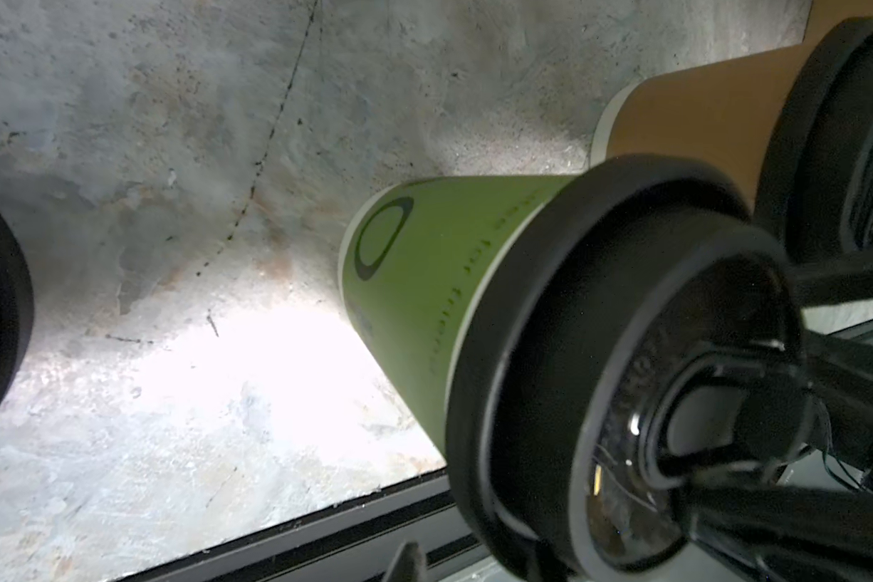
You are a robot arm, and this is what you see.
A scanner reads this picture one horizontal line at a time, beginning with the bottom line. Which of the green paper cup at (427, 274) or the brown cup at (694, 125) does it reach first?
the green paper cup

If a scanner bar swept this photo starting at its right side, which would it pass over later, the green paper cup at (427, 274) or the brown cup at (694, 125)?
the green paper cup

If the gripper drifted off the green paper cup at (427, 274) and ended up over the brown cup at (694, 125), which way did it drift, right or left?
right

